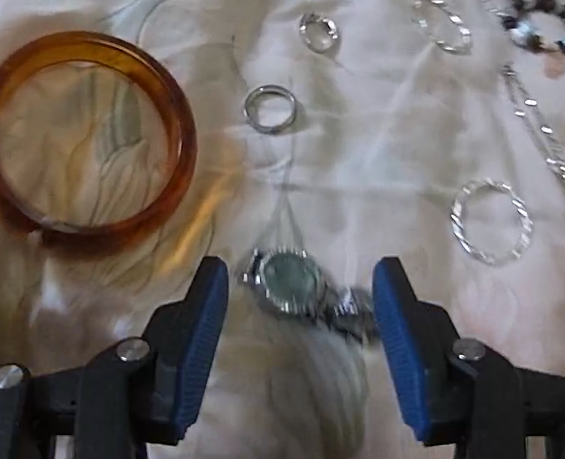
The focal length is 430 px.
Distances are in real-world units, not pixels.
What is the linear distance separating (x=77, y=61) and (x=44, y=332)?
91 mm

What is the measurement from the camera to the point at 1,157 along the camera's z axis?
11.2 centimetres

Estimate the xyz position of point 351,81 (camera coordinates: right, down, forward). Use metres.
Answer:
(0.030, -0.064, 0.178)

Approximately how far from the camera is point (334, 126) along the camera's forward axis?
0.168 meters

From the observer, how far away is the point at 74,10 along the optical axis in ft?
0.445

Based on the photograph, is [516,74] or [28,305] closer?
[28,305]

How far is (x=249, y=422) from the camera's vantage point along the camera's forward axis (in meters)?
0.122

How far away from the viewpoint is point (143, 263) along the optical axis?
0.131m

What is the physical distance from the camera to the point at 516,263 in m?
0.166

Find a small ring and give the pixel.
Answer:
(270, 109)

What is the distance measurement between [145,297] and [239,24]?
0.119 meters

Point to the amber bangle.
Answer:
[86, 139]

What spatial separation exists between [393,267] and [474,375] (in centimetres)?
4.5

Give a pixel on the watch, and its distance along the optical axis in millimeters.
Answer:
(299,285), 144 millimeters

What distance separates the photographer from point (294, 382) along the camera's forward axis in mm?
130

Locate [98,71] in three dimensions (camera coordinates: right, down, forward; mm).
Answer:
(-65, -53, 134)

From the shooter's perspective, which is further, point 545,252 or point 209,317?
point 545,252

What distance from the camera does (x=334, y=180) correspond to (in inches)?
6.29

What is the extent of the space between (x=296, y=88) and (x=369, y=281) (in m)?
0.082

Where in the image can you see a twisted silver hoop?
(491,221)
